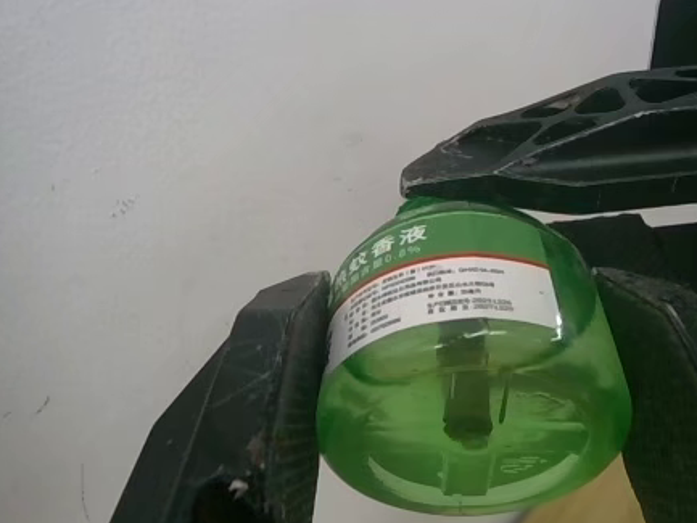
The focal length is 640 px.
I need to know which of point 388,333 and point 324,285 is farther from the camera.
point 324,285
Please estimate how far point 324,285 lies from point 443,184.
2.4 centimetres
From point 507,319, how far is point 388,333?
1.4 centimetres
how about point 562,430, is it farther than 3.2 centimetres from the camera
yes
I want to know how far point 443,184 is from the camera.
9.5 centimetres
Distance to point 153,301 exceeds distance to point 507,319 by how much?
21.7 centimetres
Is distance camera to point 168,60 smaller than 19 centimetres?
no
